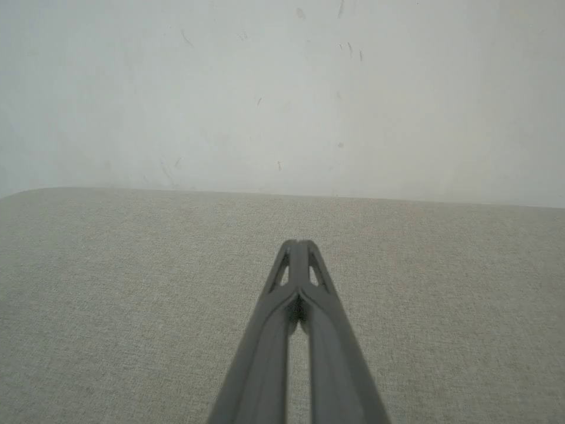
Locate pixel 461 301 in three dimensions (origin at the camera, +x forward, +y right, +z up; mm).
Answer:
(253, 163, -82)

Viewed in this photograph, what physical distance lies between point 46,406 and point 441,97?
1.997ft

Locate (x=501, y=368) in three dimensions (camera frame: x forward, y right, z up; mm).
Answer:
(200, 162, -117)

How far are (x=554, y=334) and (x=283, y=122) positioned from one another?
483mm

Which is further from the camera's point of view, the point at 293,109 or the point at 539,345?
the point at 293,109

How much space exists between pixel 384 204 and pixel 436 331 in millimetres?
223

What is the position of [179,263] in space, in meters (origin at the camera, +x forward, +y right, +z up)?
(0.318, -0.110, -0.055)

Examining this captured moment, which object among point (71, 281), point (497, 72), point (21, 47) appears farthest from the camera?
point (21, 47)

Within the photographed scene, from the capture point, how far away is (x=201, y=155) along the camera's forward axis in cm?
62.5

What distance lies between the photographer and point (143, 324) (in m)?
0.254

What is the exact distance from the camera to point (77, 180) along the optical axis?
0.729 m

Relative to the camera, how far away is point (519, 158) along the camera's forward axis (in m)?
0.495

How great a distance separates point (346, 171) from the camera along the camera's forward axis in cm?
58.0

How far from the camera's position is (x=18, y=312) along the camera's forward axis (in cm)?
27.6

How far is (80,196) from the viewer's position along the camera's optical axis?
1.670 ft

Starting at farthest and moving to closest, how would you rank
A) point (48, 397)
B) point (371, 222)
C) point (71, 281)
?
point (371, 222), point (71, 281), point (48, 397)

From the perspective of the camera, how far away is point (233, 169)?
0.629m

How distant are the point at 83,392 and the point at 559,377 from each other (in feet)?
1.139

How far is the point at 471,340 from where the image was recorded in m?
0.221

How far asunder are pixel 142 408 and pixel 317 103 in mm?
484

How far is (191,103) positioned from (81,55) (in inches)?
8.84

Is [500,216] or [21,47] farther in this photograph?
[21,47]

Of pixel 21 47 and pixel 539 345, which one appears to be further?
pixel 21 47
